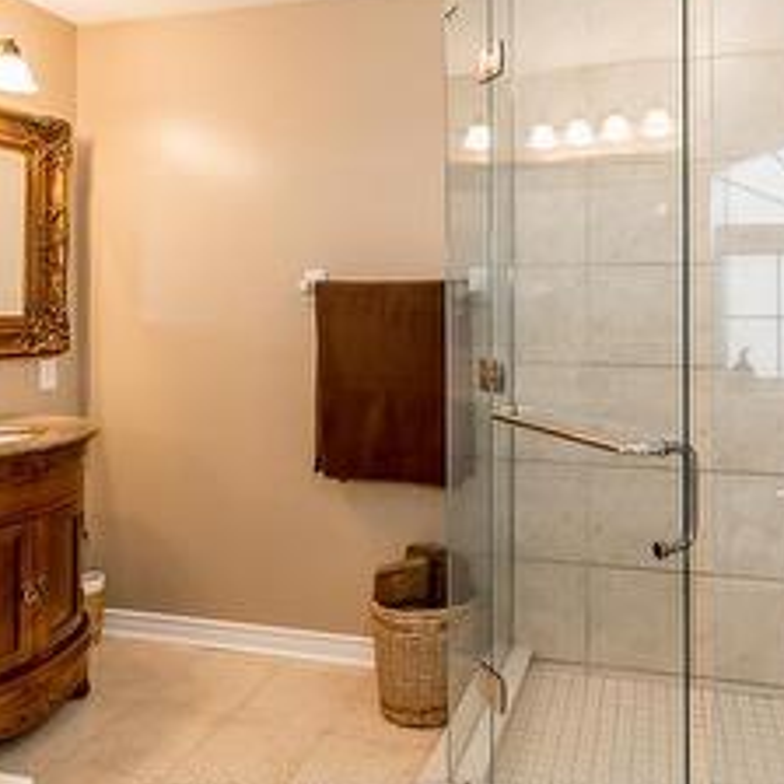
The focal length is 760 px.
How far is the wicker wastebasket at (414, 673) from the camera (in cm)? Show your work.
Edge pixels: (410, 608), (410, 728)
Actual size ≈ 34.0 cm
Size in pixels = 728 − 608 = 120 px
Depth = focal length × actual size ÷ size in pixels = 760 × 34.0 ÷ 120 = 215.3 cm
